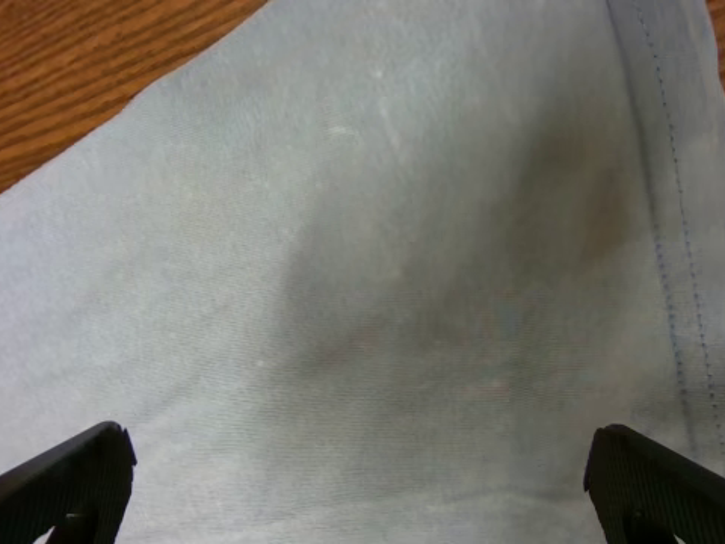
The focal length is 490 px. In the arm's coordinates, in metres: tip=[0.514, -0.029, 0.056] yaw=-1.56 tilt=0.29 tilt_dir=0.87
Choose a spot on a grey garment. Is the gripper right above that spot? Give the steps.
Grey garment: at (391, 259)
Going straight down, the gripper lands at: (402, 339)
Error right in the image: about -0.004 m
Error up in the image: about 0.025 m
Image right, in the arm's axes = (cos(yaw), sin(yaw)) = (cos(-1.56), sin(-1.56)) = (0.011, -1.000)
Image up, in the arm's axes = (-sin(yaw), cos(yaw)) = (1.000, 0.011)
Move = error right * image right + error up * image up = -0.004 * (0.011, -1.000) + 0.025 * (1.000, 0.011) = (0.025, 0.004) m
Target = tip + move = (0.514, -0.029) + (0.025, 0.004) = (0.539, -0.025) m
Distance to move = sqrt(0.025^2 + 0.004^2) = 0.025 m
Lined up (within 0.02 m)? 0.025 >= 0.02, so no
